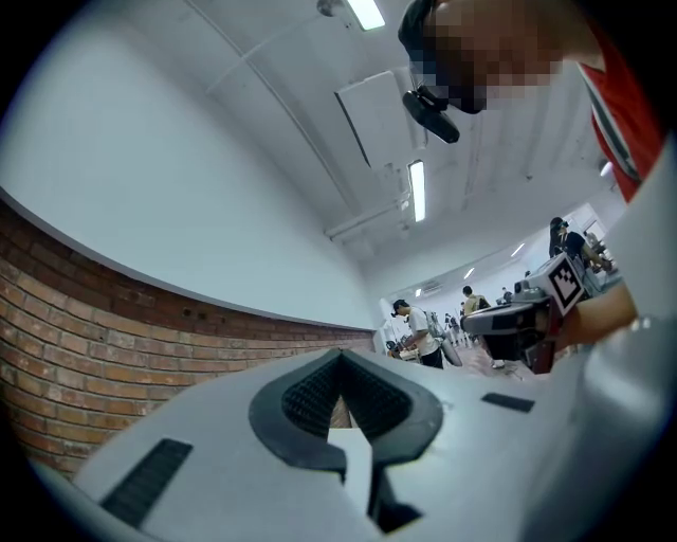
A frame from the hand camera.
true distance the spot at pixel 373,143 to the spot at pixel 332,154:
0.74 meters
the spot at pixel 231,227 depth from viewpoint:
0.84 meters
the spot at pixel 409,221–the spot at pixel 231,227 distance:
2.94 meters
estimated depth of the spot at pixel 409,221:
2.87 meters
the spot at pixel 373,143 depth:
1.36 meters
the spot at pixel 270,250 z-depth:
1.13 meters
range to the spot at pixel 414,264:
3.60 meters
